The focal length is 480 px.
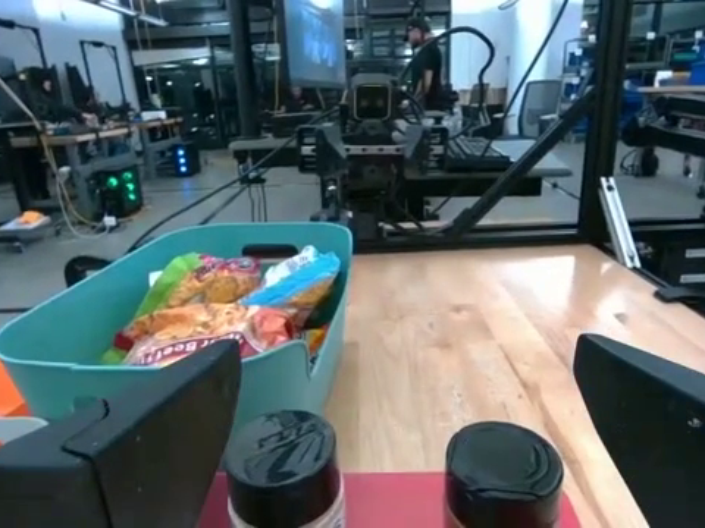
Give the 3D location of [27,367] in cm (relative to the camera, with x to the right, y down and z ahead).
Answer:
(-16.7, 5.3, 24.4)

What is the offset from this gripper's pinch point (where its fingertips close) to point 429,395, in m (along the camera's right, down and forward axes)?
(0.053, 0.091, 0.290)

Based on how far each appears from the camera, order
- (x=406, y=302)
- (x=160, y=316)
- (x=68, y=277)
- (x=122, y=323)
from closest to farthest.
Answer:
(x=160, y=316)
(x=122, y=323)
(x=406, y=302)
(x=68, y=277)

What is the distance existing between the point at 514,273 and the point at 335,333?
1.166ft

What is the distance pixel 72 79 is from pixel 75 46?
496 mm

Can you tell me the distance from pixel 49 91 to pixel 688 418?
502.2cm

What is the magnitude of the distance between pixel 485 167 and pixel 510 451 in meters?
0.899

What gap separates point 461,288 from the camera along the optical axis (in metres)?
0.609

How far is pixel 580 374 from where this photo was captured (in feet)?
0.340

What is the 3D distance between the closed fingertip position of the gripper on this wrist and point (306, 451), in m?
0.095

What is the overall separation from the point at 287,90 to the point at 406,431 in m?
0.963

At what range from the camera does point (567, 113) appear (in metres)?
0.693

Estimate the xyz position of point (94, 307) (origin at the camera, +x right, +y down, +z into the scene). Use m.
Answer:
(-0.195, 0.033, 0.363)

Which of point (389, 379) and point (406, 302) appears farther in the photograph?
point (406, 302)

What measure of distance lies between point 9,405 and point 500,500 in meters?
0.412

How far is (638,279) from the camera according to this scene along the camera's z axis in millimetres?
606

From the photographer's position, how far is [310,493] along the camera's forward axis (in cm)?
17.4

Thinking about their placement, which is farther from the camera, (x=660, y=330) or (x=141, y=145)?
(x=141, y=145)

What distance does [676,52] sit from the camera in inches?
189.02

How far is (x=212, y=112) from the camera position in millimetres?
5443

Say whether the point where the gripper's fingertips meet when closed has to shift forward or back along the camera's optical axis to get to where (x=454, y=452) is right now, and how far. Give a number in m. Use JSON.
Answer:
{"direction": "forward", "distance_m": 0.078}

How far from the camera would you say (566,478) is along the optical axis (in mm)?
306

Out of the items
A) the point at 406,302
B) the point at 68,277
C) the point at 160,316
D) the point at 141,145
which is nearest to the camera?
the point at 160,316

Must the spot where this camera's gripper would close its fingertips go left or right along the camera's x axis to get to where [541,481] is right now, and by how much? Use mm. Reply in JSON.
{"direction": "right", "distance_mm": 57}

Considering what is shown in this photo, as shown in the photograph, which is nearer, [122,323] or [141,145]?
[122,323]

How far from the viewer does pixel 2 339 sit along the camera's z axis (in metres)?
0.278

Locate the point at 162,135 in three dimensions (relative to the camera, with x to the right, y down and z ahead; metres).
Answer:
(-2.200, -1.488, 5.548)
